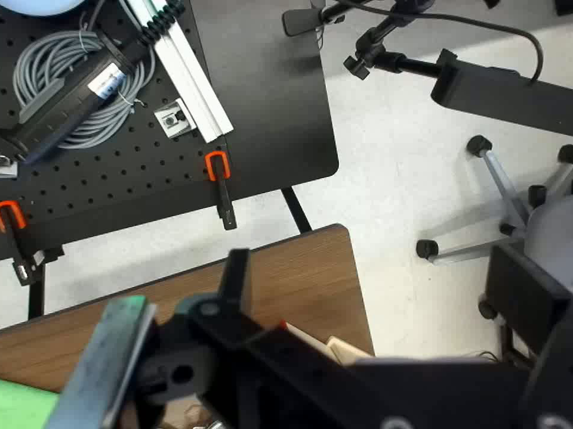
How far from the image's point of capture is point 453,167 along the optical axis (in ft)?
4.892

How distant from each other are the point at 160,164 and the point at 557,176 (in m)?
1.427

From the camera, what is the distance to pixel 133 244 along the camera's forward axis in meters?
1.301

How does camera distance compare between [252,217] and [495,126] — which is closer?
[252,217]

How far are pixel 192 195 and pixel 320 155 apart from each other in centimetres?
19.3

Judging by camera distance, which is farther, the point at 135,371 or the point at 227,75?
the point at 227,75

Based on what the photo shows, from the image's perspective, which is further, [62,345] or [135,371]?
[62,345]

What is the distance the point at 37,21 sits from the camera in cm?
52.3

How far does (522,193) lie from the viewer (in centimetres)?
156.5

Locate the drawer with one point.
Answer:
[310,339]

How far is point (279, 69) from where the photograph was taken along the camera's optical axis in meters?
0.603

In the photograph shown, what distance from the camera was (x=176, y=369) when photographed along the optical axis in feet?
0.368

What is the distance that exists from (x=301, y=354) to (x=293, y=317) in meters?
0.617

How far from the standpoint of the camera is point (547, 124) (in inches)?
15.87

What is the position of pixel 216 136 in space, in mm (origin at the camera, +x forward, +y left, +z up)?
(589, 93, 105)

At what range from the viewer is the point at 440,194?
1503mm

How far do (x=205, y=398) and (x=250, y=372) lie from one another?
0.030 m

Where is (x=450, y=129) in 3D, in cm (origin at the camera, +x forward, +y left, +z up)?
(145.7, -55.3, 28.6)
